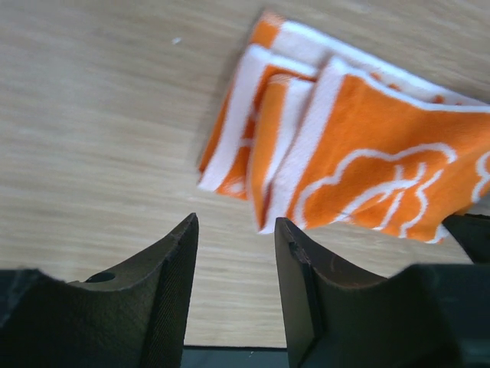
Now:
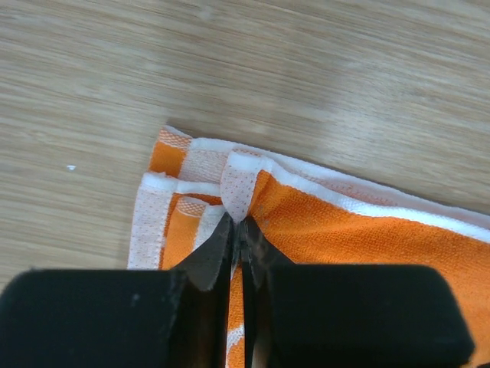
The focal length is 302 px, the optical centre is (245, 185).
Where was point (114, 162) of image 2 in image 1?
[211, 37]
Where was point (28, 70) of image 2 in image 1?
out of view
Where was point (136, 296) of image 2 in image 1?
on the gripper
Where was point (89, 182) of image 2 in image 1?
[188, 54]
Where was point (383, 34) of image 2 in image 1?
out of view
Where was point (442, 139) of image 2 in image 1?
[427, 31]
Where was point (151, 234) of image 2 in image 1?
[235, 98]
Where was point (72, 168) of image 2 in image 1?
[176, 41]
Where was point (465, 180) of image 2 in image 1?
[438, 63]
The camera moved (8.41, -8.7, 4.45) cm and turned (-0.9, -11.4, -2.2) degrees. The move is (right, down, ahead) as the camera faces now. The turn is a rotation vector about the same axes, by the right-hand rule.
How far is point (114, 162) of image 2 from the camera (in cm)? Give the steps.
Match in image 1: (211, 37)
Lens distortion: small
With the camera's turn undone = (211, 37) rotated by (0.9, 11.4, 2.2) degrees = (277, 31)
Parallax in x = 277 − 114 = 163 px
Pixels from centre = 277 − 245 = 32 px
Depth = (focal length × move right − pixels from centre × move ahead) / parallax = (302 × 8.41 − 32 × 4.45) / 163 = (2539.82 − 142.4) / 163 = 2397.42 / 163 = 14.7 cm
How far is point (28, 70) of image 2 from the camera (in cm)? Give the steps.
Match in image 1: out of view, so can't triangulate
Depth by eye ≈ 12.6 cm
